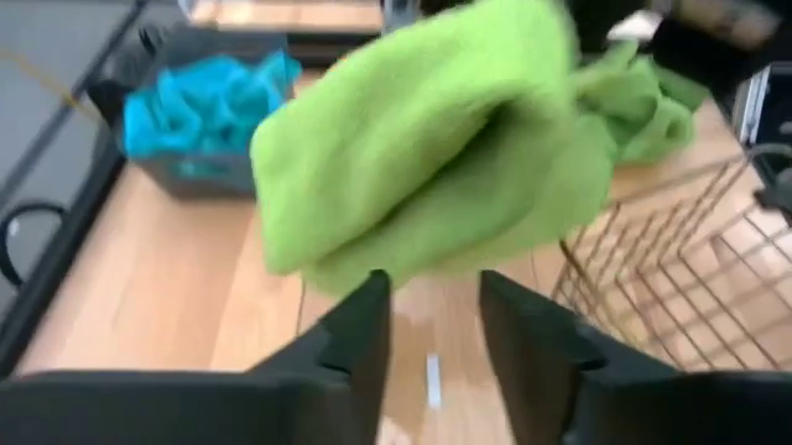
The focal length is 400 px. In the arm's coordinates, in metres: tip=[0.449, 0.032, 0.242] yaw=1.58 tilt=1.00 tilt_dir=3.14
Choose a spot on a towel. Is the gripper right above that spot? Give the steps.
Towel: pixel (202, 110)
Spot straight below the gripper: below the picture
Error right in the picture ≈ -0.207 m
Error up in the picture ≈ 0.289 m
Picture right, in the arm's axes = (cos(yaw), sin(yaw)) = (cos(1.58), sin(1.58)) = (-0.009, 1.000)
Picture up, in the arm's axes = (-sin(yaw), cos(yaw)) = (-1.000, -0.009)
Move = error right × picture right + error up × picture up = -0.207 × (-0.009, 1.000) + 0.289 × (-1.000, -0.009) = (-0.287, -0.210) m
Target = tip + move = (0.449, 0.032) + (-0.287, -0.210) = (0.162, -0.178) m
Length of the move = √((-0.287)² + (-0.210)²) = 0.356 m
Lined up (within 0.02 m)? 0.356 ≥ 0.02, so no
